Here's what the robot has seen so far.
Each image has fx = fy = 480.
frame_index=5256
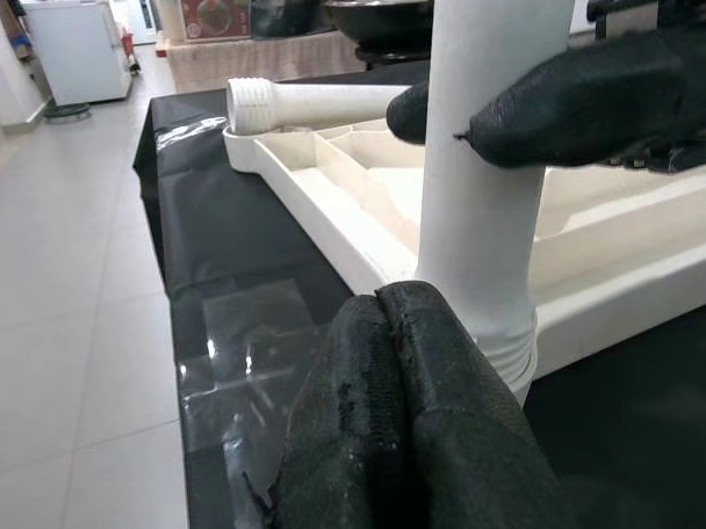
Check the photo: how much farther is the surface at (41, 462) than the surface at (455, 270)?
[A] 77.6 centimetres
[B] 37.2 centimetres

A

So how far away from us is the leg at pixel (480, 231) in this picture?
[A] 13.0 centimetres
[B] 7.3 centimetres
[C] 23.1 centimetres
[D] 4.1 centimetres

A

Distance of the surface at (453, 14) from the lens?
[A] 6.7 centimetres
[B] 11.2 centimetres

B

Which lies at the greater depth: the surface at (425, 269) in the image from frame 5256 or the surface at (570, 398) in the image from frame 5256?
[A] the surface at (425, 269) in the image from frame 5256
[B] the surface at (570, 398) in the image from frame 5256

B

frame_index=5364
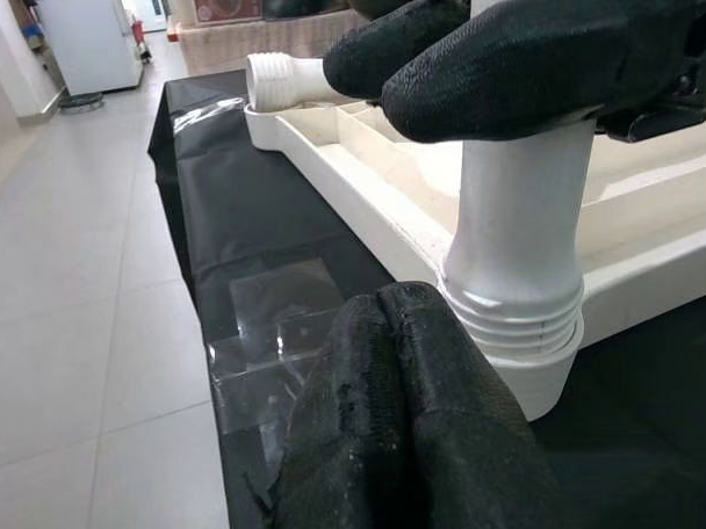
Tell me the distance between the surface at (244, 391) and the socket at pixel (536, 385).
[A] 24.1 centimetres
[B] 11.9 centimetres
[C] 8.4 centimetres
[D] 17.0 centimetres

B

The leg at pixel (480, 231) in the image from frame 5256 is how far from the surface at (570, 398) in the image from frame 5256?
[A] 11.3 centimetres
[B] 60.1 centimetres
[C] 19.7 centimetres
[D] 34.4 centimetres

A

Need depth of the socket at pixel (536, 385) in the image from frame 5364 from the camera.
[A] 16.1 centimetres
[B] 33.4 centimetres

A

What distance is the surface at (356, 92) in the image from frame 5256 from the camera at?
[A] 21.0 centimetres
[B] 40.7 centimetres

B

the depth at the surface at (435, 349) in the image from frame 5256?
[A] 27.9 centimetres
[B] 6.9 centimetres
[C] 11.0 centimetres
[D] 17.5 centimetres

B

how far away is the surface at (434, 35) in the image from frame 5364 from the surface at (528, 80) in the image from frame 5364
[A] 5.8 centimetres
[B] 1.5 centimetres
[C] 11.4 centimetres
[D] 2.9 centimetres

A

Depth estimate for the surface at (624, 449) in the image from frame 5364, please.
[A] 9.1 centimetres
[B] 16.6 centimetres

B

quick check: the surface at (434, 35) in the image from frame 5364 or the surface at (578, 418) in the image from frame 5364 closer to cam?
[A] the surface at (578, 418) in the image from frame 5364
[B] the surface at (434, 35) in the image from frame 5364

B

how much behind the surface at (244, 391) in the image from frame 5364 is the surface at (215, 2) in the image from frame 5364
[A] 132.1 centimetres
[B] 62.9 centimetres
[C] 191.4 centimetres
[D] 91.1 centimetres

D

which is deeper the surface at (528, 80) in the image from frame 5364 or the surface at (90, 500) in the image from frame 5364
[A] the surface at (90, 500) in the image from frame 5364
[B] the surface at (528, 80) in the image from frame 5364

A

